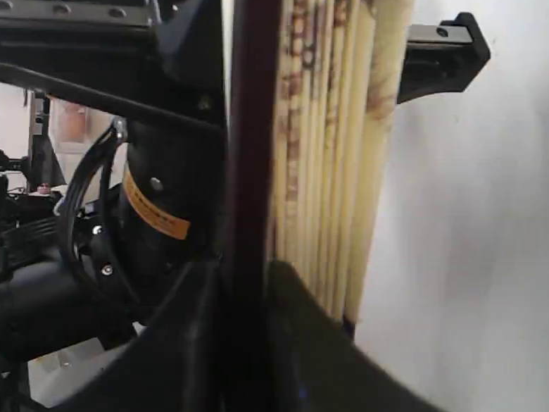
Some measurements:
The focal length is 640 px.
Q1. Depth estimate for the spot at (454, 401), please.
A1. around 0.281 metres

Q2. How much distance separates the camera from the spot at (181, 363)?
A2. around 0.080 metres

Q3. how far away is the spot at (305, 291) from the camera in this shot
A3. around 0.105 metres

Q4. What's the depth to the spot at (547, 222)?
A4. around 0.234 metres

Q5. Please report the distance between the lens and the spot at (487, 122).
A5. around 0.259 metres

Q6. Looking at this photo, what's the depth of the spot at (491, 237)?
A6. around 0.259 metres

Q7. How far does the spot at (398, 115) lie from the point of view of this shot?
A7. around 0.314 metres

